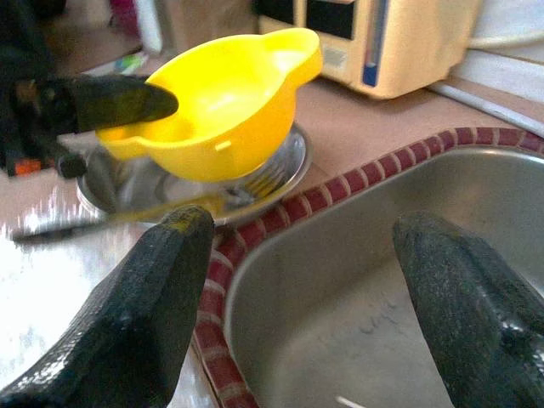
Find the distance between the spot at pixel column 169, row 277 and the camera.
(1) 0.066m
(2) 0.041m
1
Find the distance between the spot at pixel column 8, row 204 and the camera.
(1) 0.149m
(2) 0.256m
2
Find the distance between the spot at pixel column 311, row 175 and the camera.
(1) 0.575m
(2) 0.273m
2
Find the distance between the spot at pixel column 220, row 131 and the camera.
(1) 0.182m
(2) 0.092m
1
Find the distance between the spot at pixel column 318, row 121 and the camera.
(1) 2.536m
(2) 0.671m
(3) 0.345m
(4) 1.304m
3
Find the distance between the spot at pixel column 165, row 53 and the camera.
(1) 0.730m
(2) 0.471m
2
